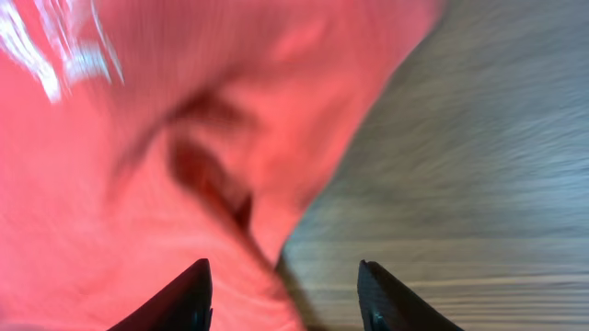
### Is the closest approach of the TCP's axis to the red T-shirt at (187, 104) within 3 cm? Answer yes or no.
No.

